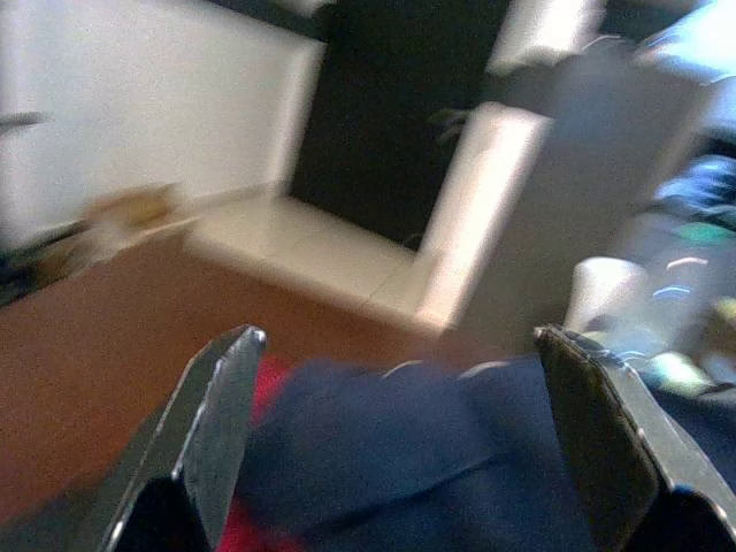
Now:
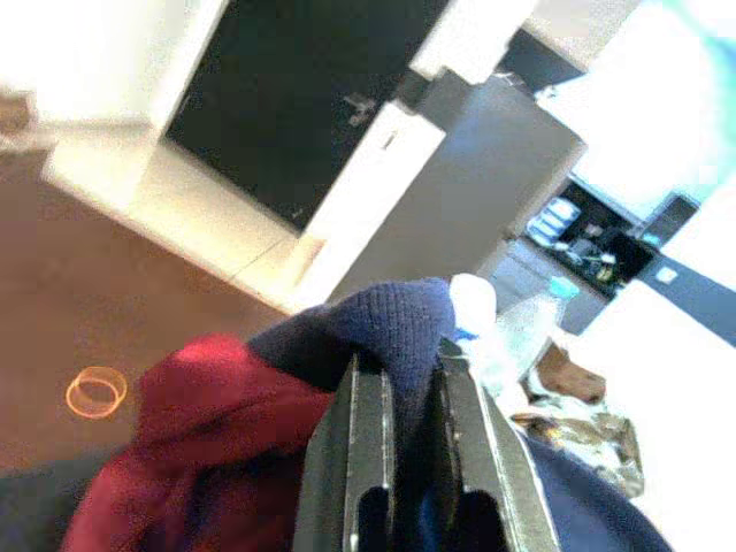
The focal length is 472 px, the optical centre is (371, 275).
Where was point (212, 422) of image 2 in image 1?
on the gripper
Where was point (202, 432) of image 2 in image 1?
on the gripper
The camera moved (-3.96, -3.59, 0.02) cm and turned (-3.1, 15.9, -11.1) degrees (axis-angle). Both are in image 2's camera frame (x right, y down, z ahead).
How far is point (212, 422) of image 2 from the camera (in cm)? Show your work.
In image 1: it moves with the camera, so can't triangulate
Estimated depth ≈ 9.8 cm
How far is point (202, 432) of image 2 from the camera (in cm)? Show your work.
In image 1: it moves with the camera, so can't triangulate
Estimated depth ≈ 9.9 cm
